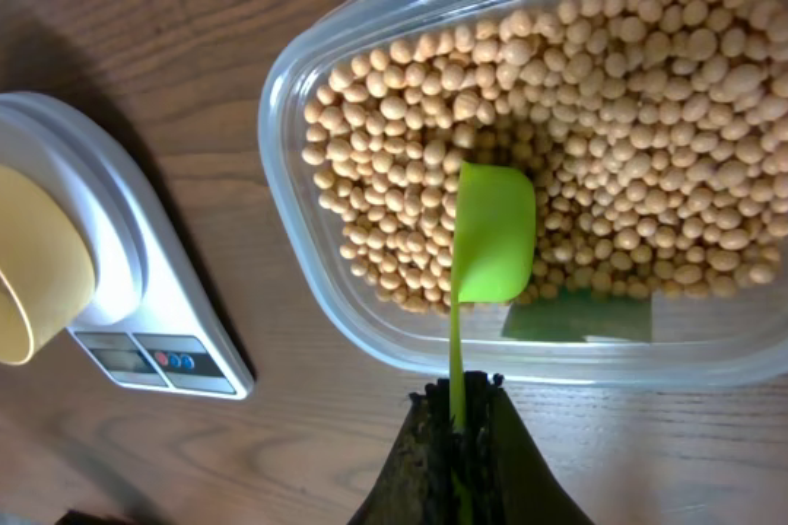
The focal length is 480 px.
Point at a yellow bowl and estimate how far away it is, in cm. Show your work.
Pixel: (40, 276)
Endpoints: (39, 188), (39, 349)
Size in pixels = 349 - 188 = 161 px
Actual size ≈ 8.6 cm
Depth = focal length × actual size / size in pixels = 480 × 8.6 / 161 = 25.6 cm
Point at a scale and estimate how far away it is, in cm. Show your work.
Pixel: (148, 330)
Endpoints: (23, 94), (181, 393)
Size in pixels = √((181 - 23)² + (393 - 94)²) = 338 px
Actual size ≈ 21.7 cm
Depth = focal length × actual size / size in pixels = 480 × 21.7 / 338 = 30.8 cm
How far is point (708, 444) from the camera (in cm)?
22.6
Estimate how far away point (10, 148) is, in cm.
25.1
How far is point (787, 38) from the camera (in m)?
0.10
